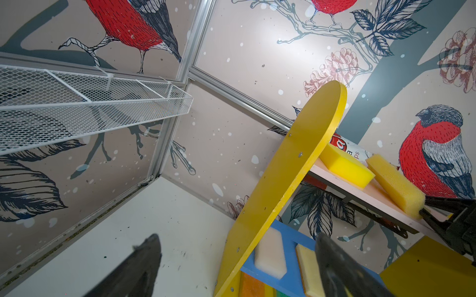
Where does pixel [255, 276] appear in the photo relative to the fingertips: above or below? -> Pixel [255, 276] appears below the fingertips in the photo.
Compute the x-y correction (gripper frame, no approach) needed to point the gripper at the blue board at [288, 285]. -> The offset is 12.0 cm right and 35.2 cm down.
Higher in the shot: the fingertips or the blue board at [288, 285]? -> The fingertips are higher in the shot.
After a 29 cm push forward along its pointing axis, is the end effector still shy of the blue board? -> no
